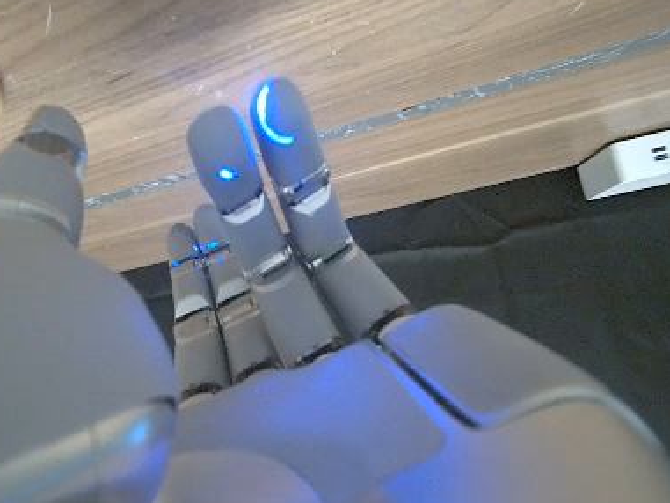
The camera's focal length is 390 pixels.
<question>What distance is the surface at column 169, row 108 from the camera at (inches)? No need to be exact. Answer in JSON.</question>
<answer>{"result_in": 9}</answer>
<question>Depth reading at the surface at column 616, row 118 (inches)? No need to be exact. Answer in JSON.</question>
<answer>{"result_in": 18}</answer>
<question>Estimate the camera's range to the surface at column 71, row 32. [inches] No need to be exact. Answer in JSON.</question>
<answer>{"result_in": 7}</answer>
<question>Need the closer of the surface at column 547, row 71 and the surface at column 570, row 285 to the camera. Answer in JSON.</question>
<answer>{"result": "surface at column 547, row 71"}</answer>
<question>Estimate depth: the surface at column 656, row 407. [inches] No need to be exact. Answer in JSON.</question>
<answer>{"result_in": 21}</answer>
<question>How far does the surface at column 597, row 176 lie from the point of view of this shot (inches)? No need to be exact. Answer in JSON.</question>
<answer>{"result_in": 22}</answer>
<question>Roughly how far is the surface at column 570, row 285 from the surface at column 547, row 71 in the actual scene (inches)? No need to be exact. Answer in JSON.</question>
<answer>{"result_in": 12}</answer>
